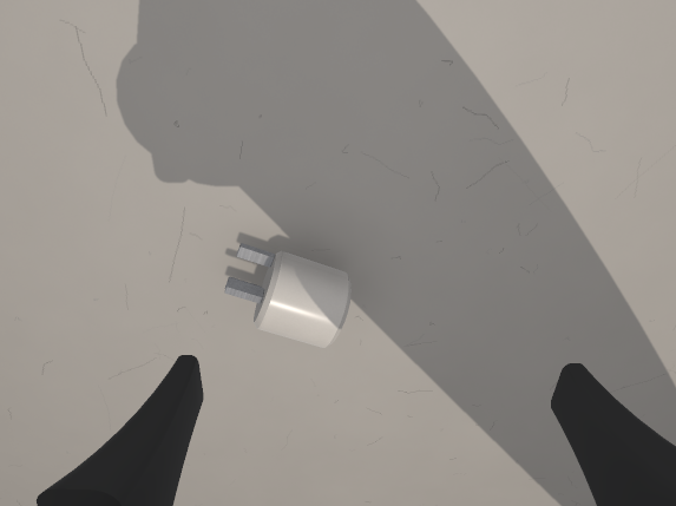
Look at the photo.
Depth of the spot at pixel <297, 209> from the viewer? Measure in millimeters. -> It's 236 millimeters away.
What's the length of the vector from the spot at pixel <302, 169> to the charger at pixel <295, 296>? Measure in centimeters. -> The distance is about 6.2 centimeters.
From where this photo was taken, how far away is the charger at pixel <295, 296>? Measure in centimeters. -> About 21.8 centimeters.
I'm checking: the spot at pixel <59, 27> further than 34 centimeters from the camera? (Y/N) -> N
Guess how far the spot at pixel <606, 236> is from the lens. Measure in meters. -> Roughly 0.251 meters.
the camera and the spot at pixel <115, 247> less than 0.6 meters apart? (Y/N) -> Y
